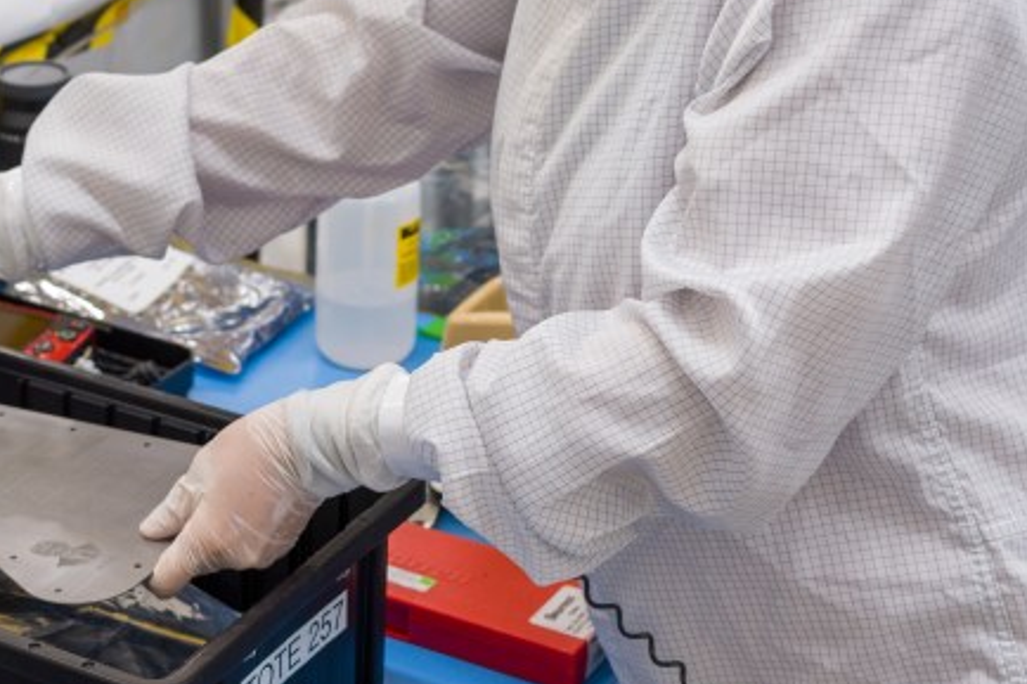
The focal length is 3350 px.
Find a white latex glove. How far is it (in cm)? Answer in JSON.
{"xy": [278, 476], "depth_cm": 199.2}
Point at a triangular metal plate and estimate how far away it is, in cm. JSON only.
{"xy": [29, 486], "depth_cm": 212.9}
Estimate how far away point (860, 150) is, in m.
1.825
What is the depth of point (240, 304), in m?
2.728
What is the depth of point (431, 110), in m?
2.312
